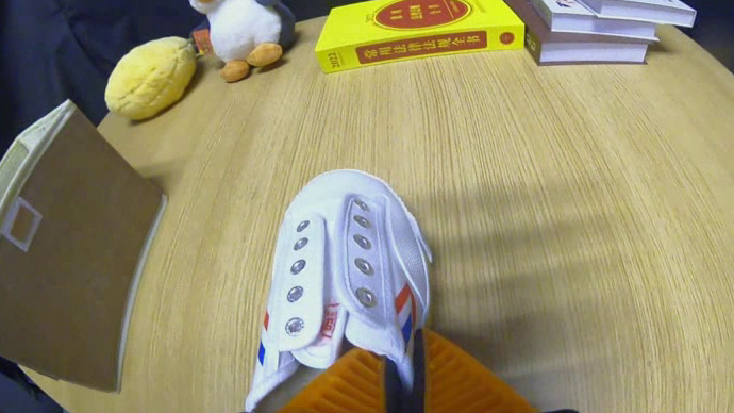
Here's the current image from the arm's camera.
> Distance from pixel column 138, row 258 to the white canvas shoe seen at column 340, row 263, in mm?
274
> Distance from the fuzzy plush penguin seen at column 239, row 18 to the matt wood-grain table seen at column 617, row 199, in mm?
526
> Distance from pixel column 632, row 170 to pixel column 441, row 288, in mm?
201
> Distance from pixel column 609, row 86 to the glossy yellow book seen at column 420, row 29, in mm?
236
> Distance from pixel column 259, row 177 to pixel column 394, row 267, in mm?
223
> I want the one farther from the camera, the matt wood-grain table seen at column 617, row 199 or the fuzzy plush penguin seen at column 239, row 18.
fuzzy plush penguin
> what depth is the white canvas shoe seen at column 340, row 263 at
Give it in mm.
146
